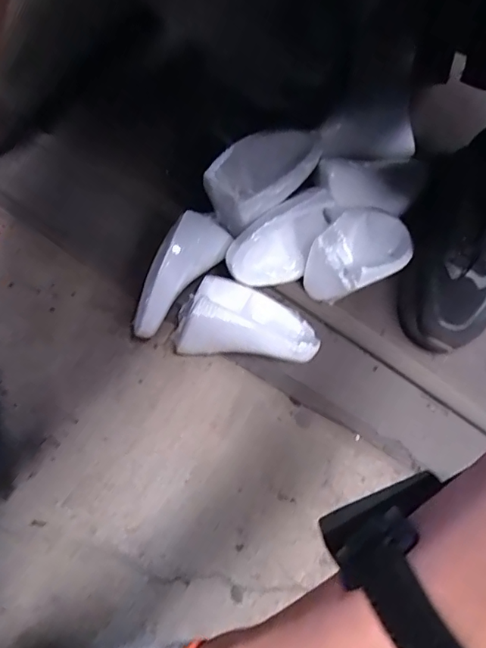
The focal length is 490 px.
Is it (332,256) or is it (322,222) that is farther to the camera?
(322,222)

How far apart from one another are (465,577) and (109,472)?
16.21 inches

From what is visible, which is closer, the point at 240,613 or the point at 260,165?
the point at 240,613

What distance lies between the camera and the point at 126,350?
1.858 feet

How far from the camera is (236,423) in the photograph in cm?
53.7

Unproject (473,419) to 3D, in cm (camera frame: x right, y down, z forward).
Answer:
(25.6, 10.6, 54.9)

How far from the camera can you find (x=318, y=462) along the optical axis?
0.530 meters

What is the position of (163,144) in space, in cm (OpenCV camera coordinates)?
(-10.5, -23.8, 65.9)

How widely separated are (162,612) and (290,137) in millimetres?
533

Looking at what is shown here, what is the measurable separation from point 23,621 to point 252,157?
1.755 feet

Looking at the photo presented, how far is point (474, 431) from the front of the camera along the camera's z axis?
53.4 cm

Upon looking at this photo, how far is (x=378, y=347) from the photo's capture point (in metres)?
0.583

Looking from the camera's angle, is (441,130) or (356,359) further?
(441,130)

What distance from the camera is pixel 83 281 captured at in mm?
598

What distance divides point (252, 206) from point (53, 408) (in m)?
0.313

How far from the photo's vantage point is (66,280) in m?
0.595

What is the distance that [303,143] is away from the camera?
1.964ft

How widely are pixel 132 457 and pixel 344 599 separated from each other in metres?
0.364

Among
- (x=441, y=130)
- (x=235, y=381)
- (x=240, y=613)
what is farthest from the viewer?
(x=441, y=130)

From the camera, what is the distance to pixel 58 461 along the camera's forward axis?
0.520 metres

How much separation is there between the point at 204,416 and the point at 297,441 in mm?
105

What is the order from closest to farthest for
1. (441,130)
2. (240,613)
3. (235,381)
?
1. (240,613)
2. (235,381)
3. (441,130)

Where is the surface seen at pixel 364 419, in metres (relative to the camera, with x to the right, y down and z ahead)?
(0.135, 0.106, 0.550)
